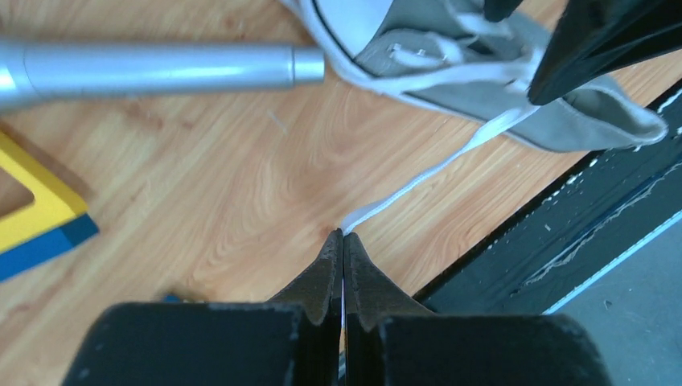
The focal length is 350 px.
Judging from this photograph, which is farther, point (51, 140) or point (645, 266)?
point (645, 266)

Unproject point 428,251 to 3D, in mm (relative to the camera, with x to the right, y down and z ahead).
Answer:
(77, 52, 331)

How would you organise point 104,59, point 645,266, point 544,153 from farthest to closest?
point 645,266
point 544,153
point 104,59

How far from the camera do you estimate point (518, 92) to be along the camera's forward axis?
0.754 ft

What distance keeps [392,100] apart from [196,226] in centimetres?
19.0

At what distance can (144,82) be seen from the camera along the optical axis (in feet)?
0.695

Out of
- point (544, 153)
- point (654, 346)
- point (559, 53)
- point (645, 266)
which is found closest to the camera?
point (559, 53)

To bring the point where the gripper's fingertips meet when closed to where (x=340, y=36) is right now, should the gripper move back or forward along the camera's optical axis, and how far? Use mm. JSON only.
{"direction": "forward", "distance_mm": 62}

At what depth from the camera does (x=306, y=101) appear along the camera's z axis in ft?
0.855

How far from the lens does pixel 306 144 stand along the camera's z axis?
0.274 meters

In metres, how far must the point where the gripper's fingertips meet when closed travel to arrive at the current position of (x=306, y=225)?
0.157

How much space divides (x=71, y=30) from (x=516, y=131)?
0.317 meters

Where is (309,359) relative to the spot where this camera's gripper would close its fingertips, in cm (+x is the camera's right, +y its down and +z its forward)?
(-0.3, 0.0, -11.2)

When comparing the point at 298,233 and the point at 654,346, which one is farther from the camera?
the point at 654,346

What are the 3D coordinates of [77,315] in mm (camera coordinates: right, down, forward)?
(-243, 107, 309)

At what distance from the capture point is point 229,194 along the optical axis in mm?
282

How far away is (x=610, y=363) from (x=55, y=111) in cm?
63.0

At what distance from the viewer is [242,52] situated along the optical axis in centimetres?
21.6

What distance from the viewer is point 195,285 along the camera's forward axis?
12.31 inches

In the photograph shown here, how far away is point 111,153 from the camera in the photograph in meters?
0.257

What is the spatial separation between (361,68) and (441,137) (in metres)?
0.096

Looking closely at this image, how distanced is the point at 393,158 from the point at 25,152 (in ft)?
0.876

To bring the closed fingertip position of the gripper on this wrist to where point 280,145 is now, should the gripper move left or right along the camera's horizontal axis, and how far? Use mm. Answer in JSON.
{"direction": "left", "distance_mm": 51}

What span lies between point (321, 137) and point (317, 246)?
0.327ft

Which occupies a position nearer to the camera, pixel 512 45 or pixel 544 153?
pixel 512 45

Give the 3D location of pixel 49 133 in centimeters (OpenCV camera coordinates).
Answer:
(-21.3, -4.5, 24.5)

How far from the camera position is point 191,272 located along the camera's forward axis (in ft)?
1.005
